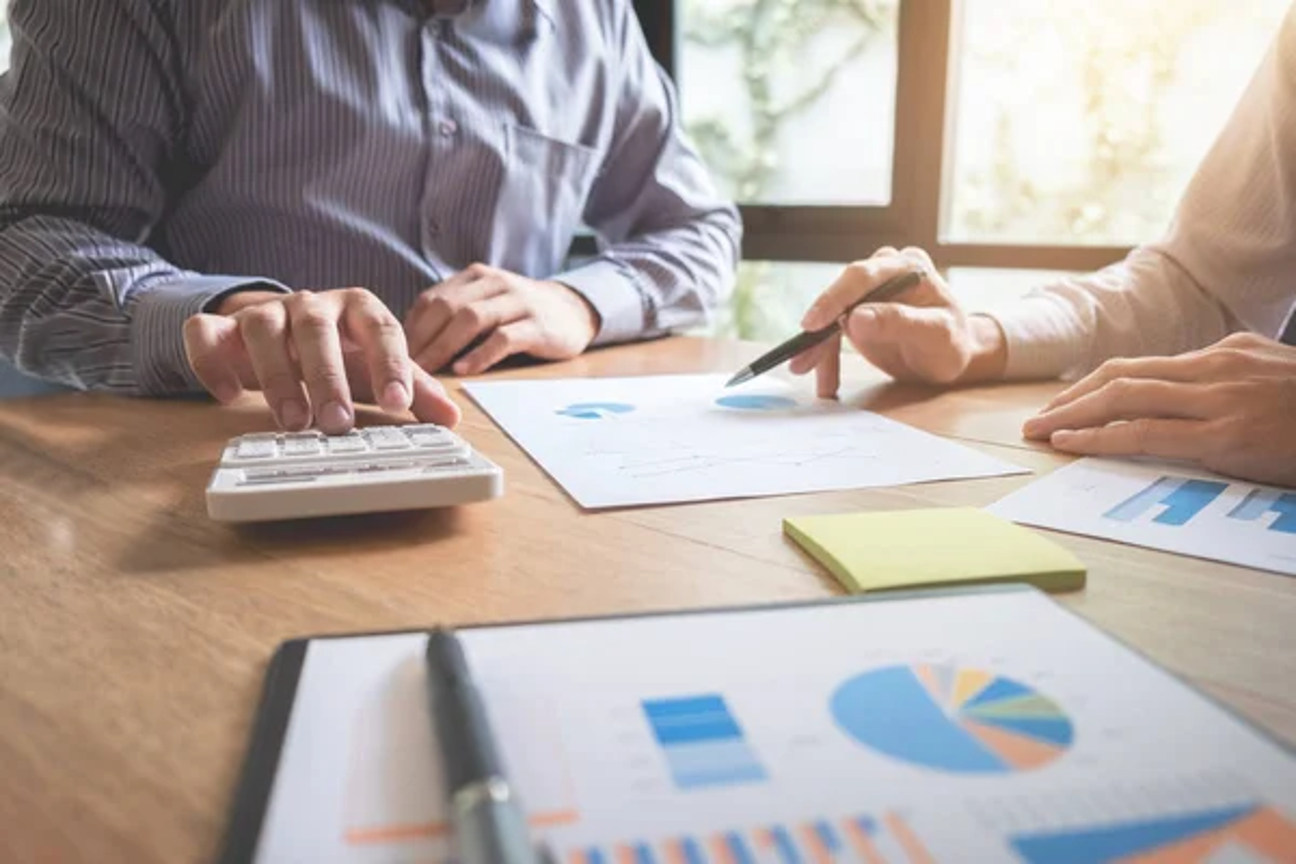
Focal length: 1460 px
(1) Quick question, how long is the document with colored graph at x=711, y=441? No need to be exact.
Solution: ~26 cm
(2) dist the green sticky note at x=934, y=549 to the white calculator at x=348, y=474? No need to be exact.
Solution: ~22 cm
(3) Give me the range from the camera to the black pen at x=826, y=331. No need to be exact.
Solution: ~80 cm
